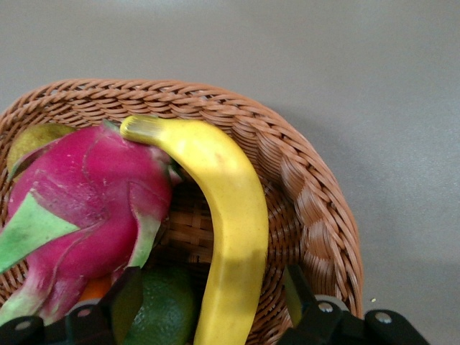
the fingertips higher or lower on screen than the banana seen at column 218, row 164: lower
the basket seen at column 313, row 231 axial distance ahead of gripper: 2.0 centimetres
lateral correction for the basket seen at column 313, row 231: right
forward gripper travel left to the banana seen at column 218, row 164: 2.0 centimetres
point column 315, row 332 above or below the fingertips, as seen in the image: below
